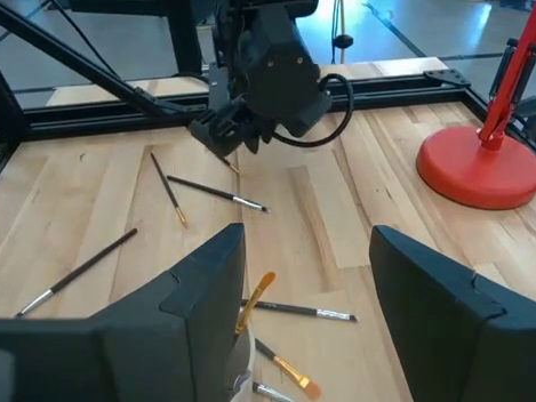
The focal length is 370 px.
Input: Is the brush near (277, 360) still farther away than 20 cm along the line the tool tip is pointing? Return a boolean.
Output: false
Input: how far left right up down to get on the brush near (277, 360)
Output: left by 1.1 cm and down by 18.1 cm
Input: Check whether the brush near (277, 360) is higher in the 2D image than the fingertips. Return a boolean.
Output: false
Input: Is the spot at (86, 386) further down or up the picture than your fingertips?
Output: down
